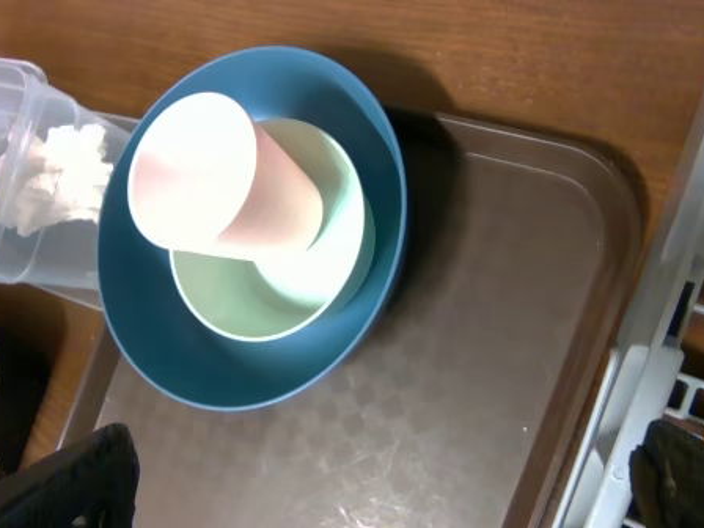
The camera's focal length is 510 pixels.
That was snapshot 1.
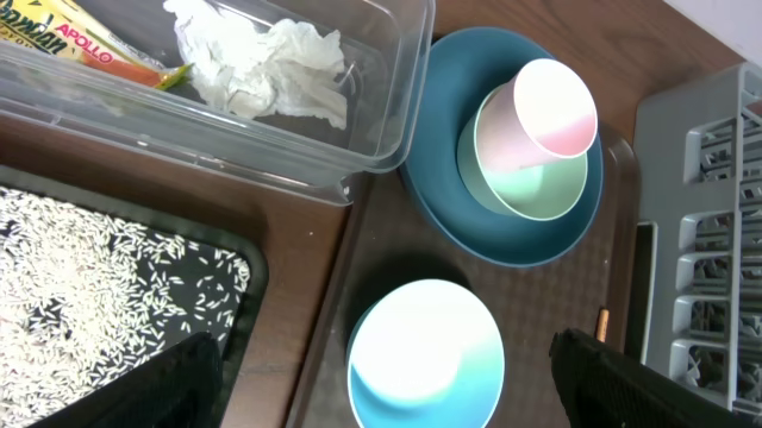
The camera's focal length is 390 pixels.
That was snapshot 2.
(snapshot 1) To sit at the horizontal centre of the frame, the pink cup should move right.
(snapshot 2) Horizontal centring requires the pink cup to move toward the left.
